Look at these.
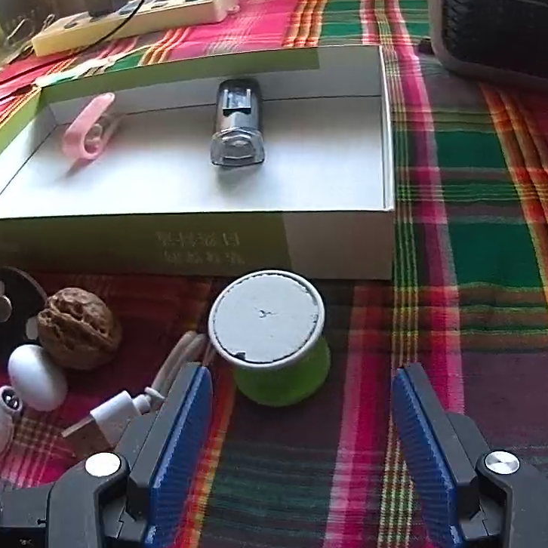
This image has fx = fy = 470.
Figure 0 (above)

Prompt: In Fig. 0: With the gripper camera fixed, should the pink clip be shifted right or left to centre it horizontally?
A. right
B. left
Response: A

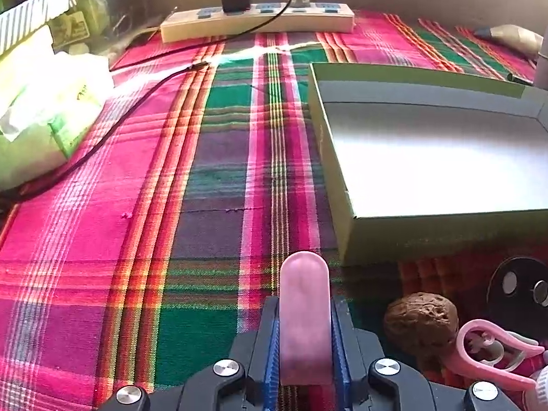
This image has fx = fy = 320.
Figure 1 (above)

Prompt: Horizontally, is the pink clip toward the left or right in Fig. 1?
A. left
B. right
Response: B

